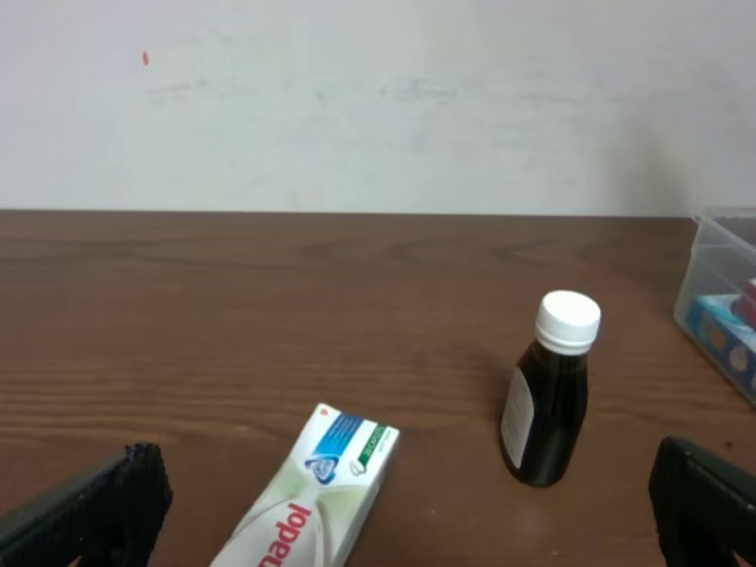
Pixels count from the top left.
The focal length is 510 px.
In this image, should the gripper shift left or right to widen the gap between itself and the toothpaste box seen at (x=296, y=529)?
Right
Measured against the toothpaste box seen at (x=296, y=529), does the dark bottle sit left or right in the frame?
Right
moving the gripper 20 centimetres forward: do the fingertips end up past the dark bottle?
Yep
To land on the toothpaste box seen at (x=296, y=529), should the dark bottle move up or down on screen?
Down
